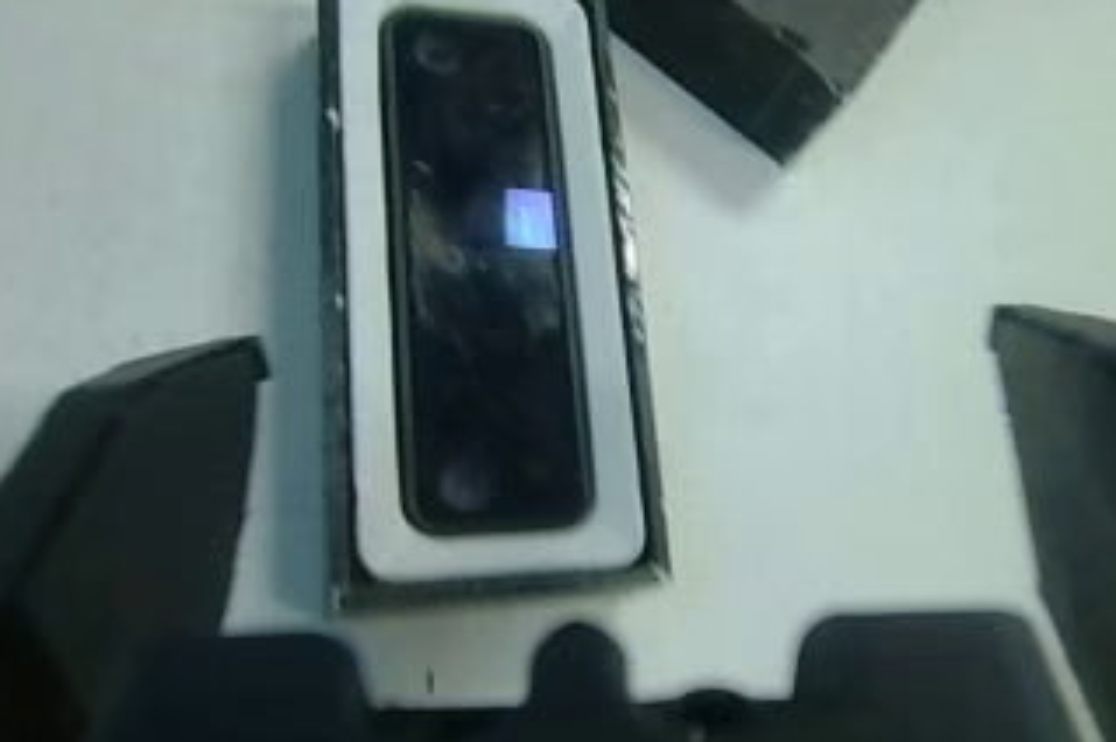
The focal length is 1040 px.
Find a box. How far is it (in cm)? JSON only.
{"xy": [477, 544], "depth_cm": 14.4}
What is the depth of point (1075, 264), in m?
0.222
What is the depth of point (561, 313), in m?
0.159
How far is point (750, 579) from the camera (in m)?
0.178
